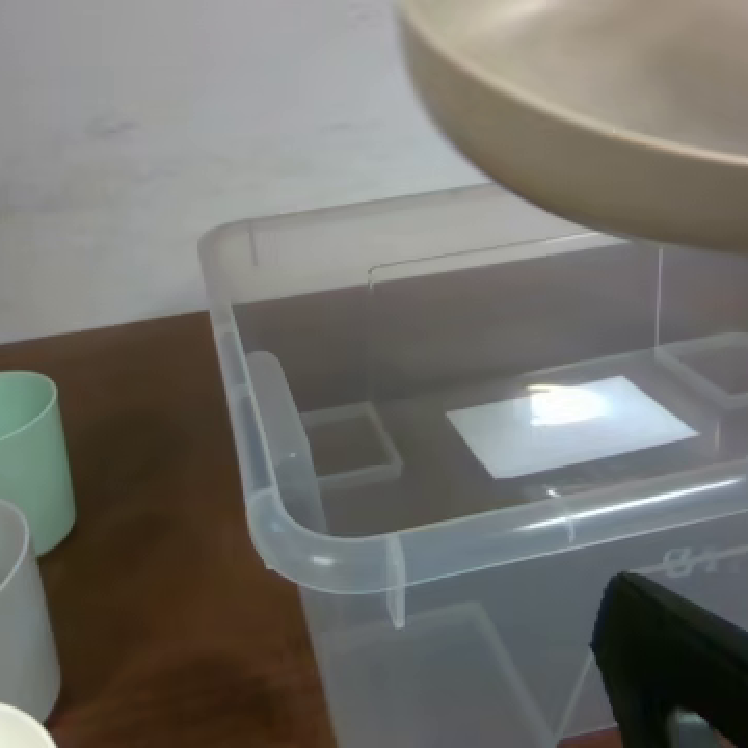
If the camera were level and pointing due south, would the container at [551, 406] be toward the west or east?
West
If the image is split into two equal columns numbered 0 and 1 from the left, which holds the container at [551, 406], column 1 or column 0?
Column 1
